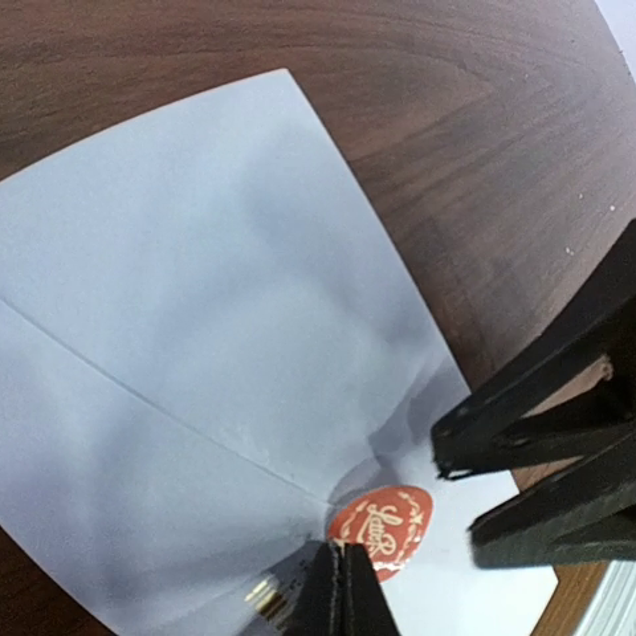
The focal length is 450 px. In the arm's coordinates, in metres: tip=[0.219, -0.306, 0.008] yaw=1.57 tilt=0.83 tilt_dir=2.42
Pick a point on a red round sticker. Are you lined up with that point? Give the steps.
Red round sticker: at (386, 520)
Going straight down, the gripper lands at: (329, 556)
Gap right in the image ≈ 0.013 m
Gap up in the image ≈ 0.008 m
Image right, in the arm's axes = (cos(yaw), sin(yaw)) = (cos(1.57), sin(1.57)) = (0.001, 1.000)
Image up, in the arm's axes = (-sin(yaw), cos(yaw)) = (-1.000, 0.001)
Move = gap right × image right + gap up × image up = 0.013 × (0.001, 1.000) + 0.008 × (-1.000, 0.001) = (-0.008, 0.013) m
Goal = tip + move = (0.219, -0.306) + (-0.008, 0.013) = (0.211, -0.293) m
Length of the move = √((-0.008)² + 0.013²) = 0.015 m
Lined up (within 0.02 m)? 0.015 < 0.02, so yes
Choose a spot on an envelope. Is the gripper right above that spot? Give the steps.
Envelope: at (174, 347)
Going straight down, the gripper lands at: (329, 556)
Gap right in the image ≈ -0.037 m
Gap up in the image ≈ 0.047 m
Image right, in the arm's axes = (cos(yaw), sin(yaw)) = (cos(1.57), sin(1.57)) = (0.001, 1.000)
Image up, in the arm's axes = (-sin(yaw), cos(yaw)) = (-1.000, 0.001)
Move = gap right × image right + gap up × image up = -0.037 × (0.001, 1.000) + 0.047 × (-1.000, 0.001) = (-0.047, -0.037) m
Goal = tip + move = (0.219, -0.306) + (-0.047, -0.037) = (0.172, -0.343) m
Length of the move = √((-0.047)² + (-0.037)²) = 0.060 m
Lined up (within 0.02 m)? 0.060 ≥ 0.02, so no
